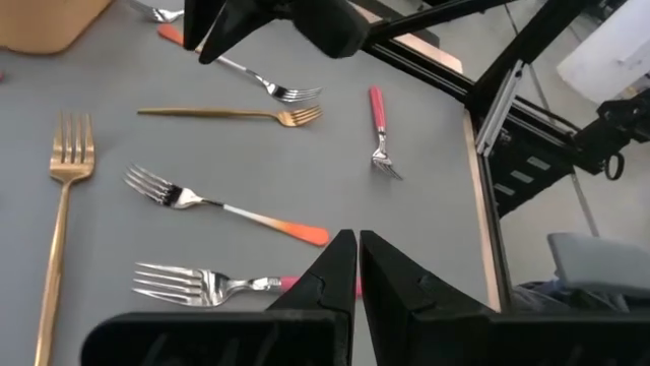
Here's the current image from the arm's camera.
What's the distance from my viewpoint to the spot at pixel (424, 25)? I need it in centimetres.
49.1 cm

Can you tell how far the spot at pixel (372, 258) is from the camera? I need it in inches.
3.3 in

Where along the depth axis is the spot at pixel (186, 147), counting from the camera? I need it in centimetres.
29.8 cm

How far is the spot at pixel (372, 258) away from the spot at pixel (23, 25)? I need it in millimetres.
349 mm

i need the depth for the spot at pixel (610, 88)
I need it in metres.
3.283 m

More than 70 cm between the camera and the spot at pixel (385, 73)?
No

